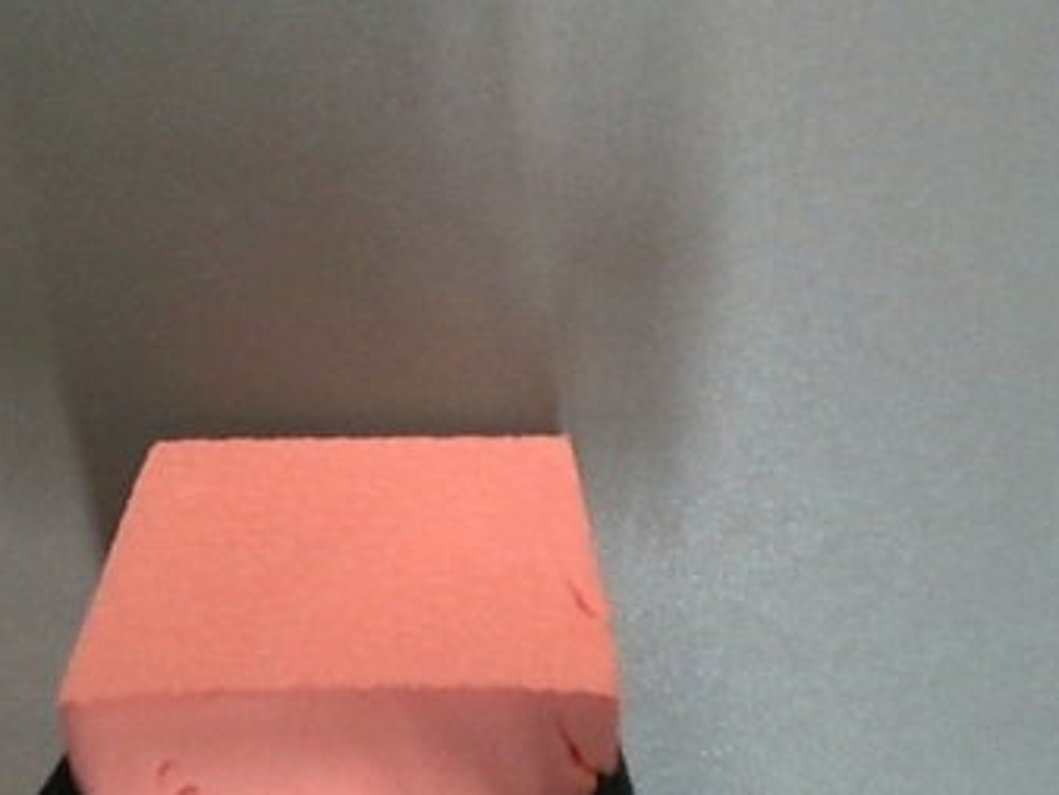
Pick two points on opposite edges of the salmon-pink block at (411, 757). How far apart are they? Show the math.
Physical size ≈ 5.5 cm
Edge pixels: (70, 757), (614, 757)
Apparent size = 614 - 70 = 544 px
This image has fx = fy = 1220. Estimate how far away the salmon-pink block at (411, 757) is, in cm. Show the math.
Depth = focal length × physical size / apparent size = 1220 × 5.5 / 544 = 12.3 cm
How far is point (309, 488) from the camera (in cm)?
15.8
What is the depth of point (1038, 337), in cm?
17.2
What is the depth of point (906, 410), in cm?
17.5
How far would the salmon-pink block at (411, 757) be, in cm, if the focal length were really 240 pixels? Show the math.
Depth = focal length × physical size / apparent size = 240 × 5.5 / 544 = 2.4 cm
